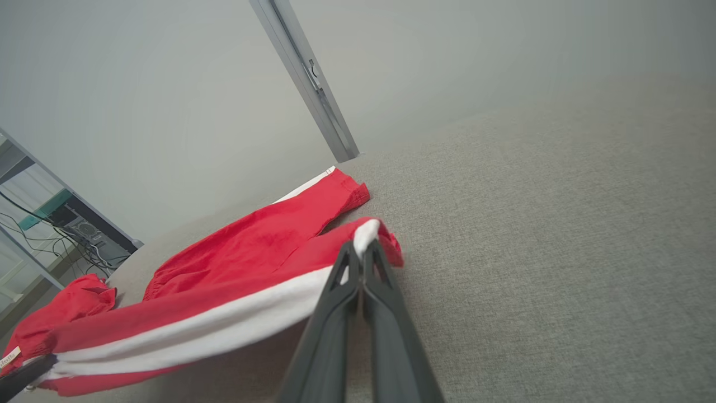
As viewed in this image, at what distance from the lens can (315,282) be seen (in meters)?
0.117

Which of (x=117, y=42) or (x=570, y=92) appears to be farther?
(x=117, y=42)

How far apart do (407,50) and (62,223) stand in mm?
1884

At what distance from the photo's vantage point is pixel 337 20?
1.923 feet

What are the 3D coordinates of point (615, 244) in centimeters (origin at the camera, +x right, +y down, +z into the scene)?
(18.2, 1.6, 19.0)

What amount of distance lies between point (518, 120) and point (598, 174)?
5.91 inches

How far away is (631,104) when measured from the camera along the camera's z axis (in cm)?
29.7

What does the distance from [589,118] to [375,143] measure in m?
0.513

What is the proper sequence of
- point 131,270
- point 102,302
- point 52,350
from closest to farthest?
point 52,350, point 102,302, point 131,270

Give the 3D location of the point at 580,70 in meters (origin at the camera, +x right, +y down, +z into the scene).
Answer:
(0.486, -0.332, 0.587)

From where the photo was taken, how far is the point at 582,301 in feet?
0.561

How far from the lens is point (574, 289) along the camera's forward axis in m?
0.178

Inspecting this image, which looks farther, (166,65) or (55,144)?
(55,144)

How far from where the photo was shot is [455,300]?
0.677 ft

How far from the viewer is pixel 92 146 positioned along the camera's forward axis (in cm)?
84.2

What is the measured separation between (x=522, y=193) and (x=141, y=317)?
1.046ft

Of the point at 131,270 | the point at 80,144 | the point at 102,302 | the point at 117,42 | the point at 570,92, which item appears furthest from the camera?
the point at 80,144

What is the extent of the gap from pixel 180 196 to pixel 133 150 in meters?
0.191

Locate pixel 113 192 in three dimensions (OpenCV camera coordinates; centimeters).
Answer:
(-87.7, -10.4, 96.3)

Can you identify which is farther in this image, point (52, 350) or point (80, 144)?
point (80, 144)

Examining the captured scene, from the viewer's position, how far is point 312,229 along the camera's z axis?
321 mm

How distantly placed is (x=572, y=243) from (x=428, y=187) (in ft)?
0.502

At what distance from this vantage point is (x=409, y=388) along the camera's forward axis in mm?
53
